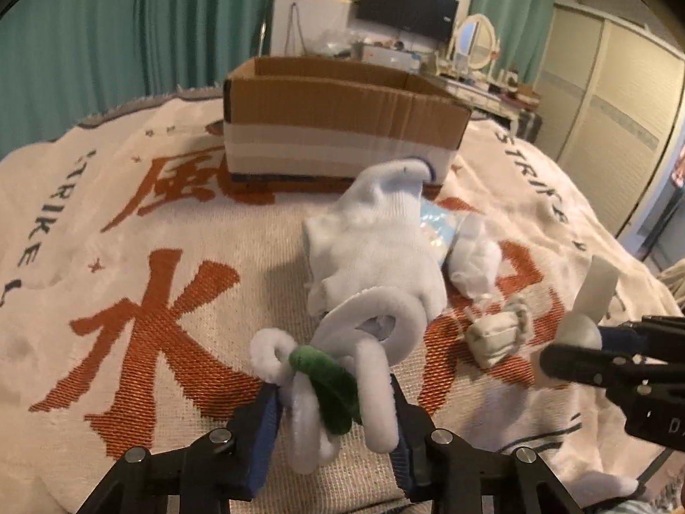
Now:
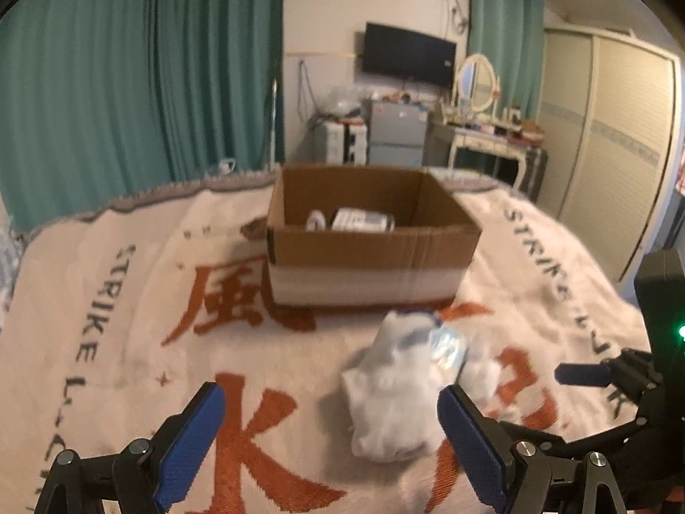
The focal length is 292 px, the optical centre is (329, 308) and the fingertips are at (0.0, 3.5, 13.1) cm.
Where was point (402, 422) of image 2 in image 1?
[389, 261]
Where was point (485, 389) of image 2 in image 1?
[485, 268]
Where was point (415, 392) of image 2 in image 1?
[405, 230]
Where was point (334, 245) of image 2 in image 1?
[301, 96]
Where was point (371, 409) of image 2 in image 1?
[343, 245]
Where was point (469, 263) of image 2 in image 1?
[456, 147]
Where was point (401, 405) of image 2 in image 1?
[387, 239]
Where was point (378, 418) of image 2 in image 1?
[354, 250]
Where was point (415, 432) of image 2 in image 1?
[408, 277]
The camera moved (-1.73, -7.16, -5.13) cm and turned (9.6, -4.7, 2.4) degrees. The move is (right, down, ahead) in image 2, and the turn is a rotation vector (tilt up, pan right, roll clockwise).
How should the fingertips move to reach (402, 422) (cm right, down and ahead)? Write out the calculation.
In image 1: (389, 261)
Lens distortion: too large to triangulate
Estimated depth ≈ 17.8 cm
Right of the camera ≈ 4.8 cm
Down from the camera ≈ 7.6 cm
Offset = (right, down, depth) − fingertips = (4.8, 7.6, 17.8) − (0.0, 3.5, 13.1) = (4.8, 4.1, 4.7) cm
Between the fingers? no
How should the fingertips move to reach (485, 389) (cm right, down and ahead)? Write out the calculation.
In image 1: (485, 268)
Lens distortion: too large to triangulate
Estimated depth ≈ 21.7 cm
Right of the camera ≈ 13.4 cm
Down from the camera ≈ 6.9 cm
Offset = (right, down, depth) − fingertips = (13.4, 6.9, 21.7) − (0.0, 3.5, 13.1) = (13.4, 3.4, 8.6) cm
Between the fingers? no
